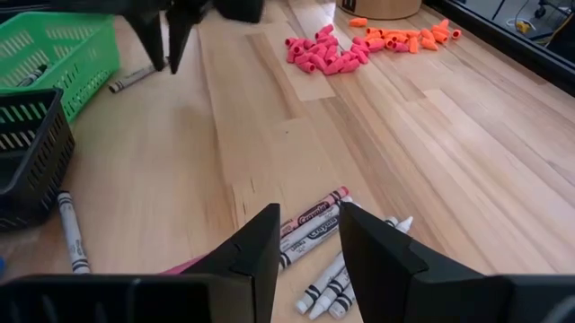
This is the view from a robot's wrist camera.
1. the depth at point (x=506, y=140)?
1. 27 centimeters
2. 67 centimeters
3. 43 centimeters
1. 27 centimeters
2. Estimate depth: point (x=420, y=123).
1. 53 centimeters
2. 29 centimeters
2. 29 centimeters
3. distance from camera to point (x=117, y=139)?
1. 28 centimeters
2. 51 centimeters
1. 28 centimeters
